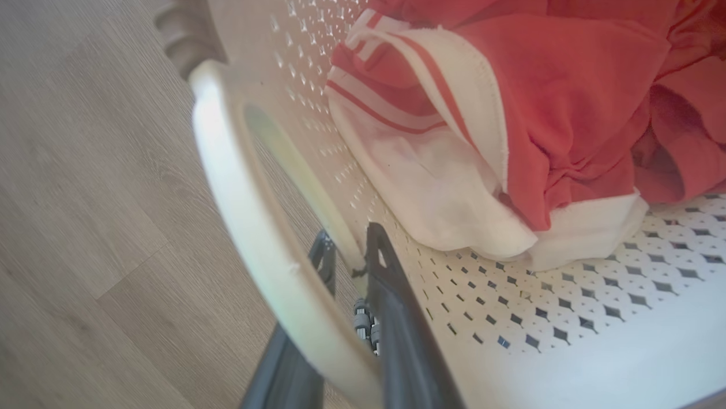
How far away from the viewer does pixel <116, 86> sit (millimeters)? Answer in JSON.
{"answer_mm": 395}
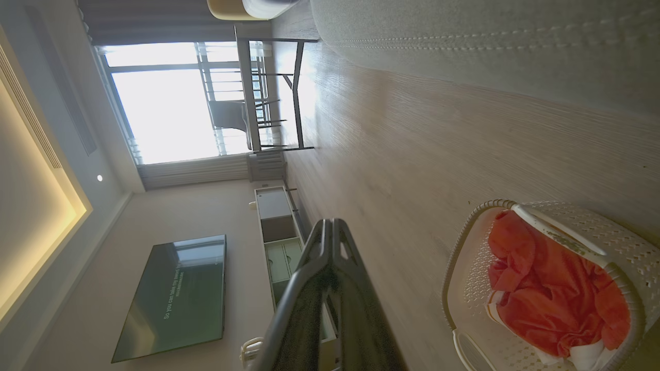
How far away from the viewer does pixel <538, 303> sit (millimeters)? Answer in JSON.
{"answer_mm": 371}
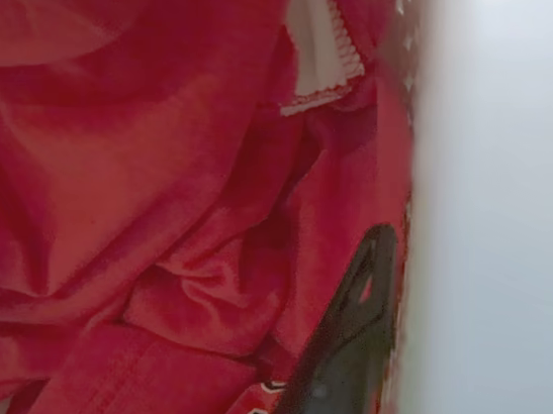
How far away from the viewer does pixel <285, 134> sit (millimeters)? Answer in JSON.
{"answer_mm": 143}
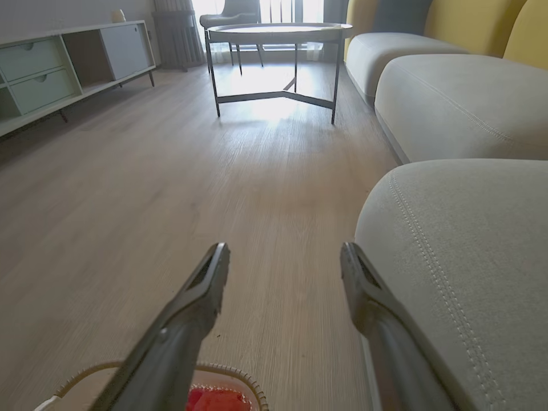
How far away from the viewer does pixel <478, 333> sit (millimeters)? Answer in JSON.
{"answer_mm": 225}
